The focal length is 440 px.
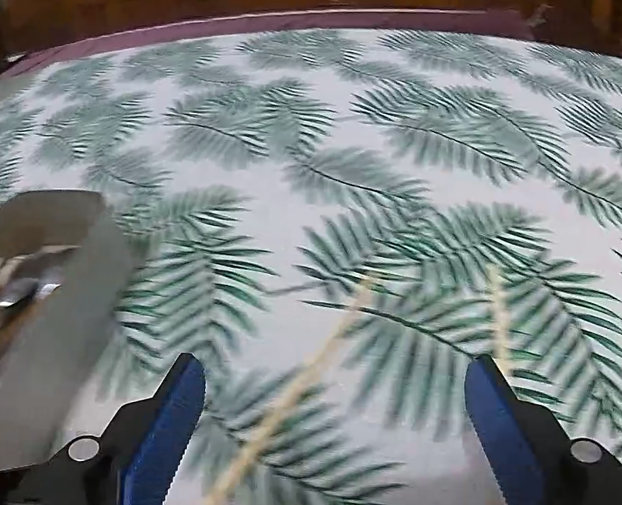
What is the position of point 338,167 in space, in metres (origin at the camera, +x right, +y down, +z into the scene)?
(0.021, -0.066, 0.334)

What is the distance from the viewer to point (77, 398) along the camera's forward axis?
0.211 metres

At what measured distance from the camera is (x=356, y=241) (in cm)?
27.3

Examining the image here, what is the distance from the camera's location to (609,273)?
228 millimetres

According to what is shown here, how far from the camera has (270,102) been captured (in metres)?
0.427

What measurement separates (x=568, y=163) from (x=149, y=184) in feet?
1.156

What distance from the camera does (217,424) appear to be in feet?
0.642

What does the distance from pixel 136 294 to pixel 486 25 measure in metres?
1.051

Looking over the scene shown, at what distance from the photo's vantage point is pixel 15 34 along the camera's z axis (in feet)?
4.797

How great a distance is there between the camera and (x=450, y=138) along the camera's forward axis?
1.150 ft

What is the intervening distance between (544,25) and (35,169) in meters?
1.040

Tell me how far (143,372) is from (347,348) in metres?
0.112

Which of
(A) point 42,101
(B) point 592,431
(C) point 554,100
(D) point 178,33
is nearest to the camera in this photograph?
(B) point 592,431

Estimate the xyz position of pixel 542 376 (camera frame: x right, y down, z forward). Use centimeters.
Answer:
(11.5, 6.3, 19.1)

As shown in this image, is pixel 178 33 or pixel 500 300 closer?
pixel 500 300

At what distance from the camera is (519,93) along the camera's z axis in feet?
1.333

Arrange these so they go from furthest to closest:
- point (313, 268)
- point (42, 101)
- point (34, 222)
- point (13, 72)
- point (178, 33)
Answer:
point (13, 72) > point (178, 33) > point (42, 101) > point (34, 222) > point (313, 268)

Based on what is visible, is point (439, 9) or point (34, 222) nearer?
point (34, 222)

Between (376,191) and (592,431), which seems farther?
(376,191)

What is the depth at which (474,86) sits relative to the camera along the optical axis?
423 millimetres

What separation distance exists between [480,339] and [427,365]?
0.032 metres

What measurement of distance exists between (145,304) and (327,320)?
113mm

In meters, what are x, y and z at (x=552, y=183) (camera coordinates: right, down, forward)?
(0.185, -0.053, 0.296)
